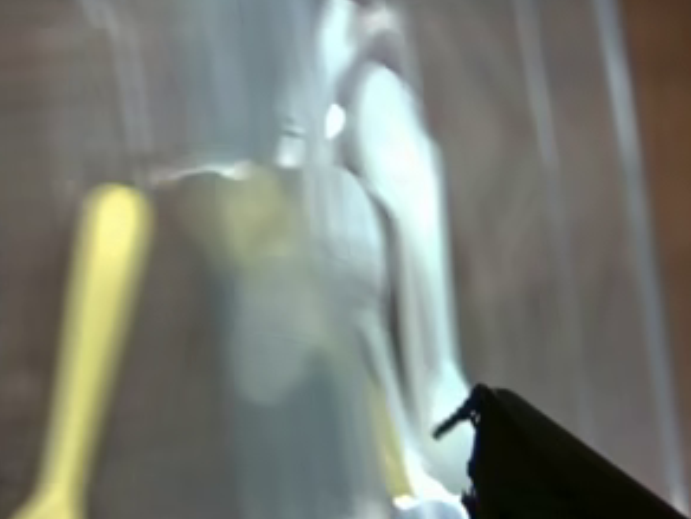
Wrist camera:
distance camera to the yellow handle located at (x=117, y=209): 273 millimetres.
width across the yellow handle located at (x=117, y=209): 21 millimetres.
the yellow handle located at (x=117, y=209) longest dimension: 108 millimetres.
